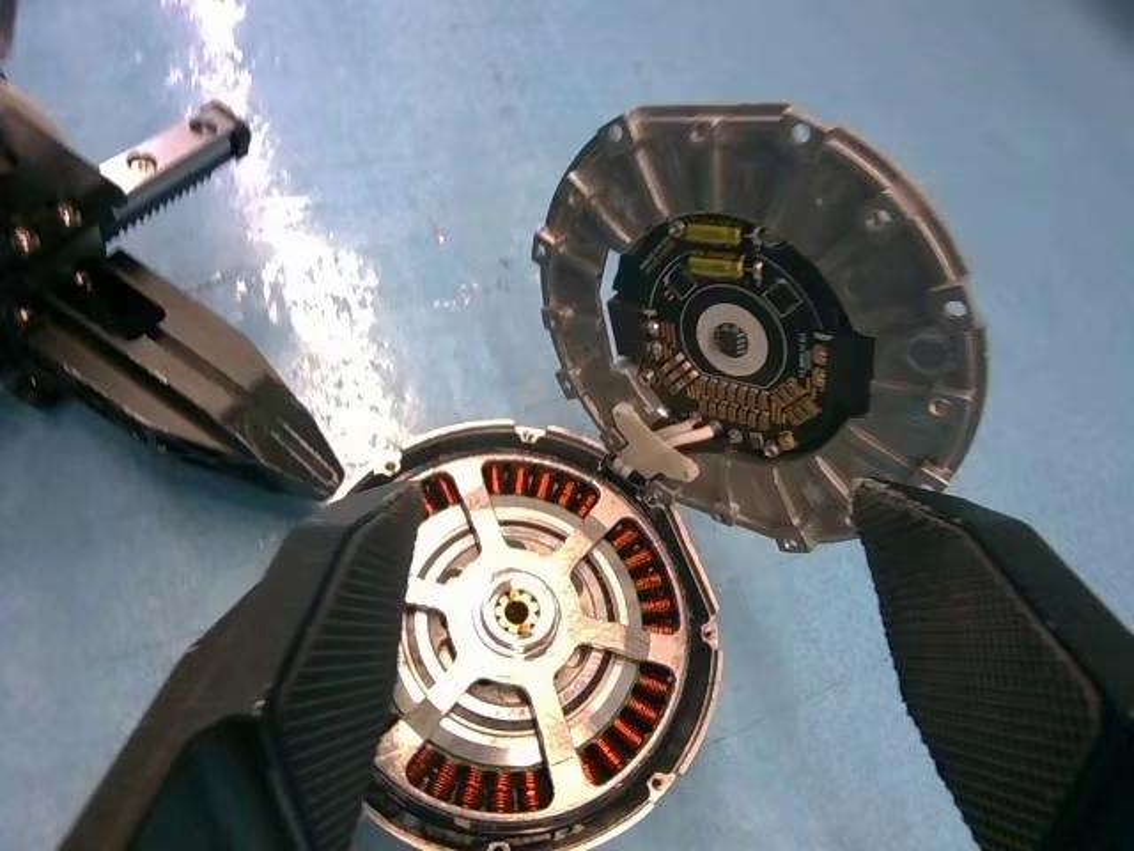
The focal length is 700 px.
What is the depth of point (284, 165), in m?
0.244
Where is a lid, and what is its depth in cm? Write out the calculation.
Location: (773, 346)
Edges: (548, 214), (978, 418)
Size in the image = sqrt((978 - 548)**2 + (418 - 214)**2) = 476 px
Physical size ~ 9.0 cm
Depth = focal length * physical size / size in the image = 700 * 9.0 / 476 = 13.2 cm
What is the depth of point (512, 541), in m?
0.168
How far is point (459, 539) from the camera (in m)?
0.165
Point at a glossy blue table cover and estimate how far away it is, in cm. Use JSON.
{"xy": [364, 247], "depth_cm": 23.4}
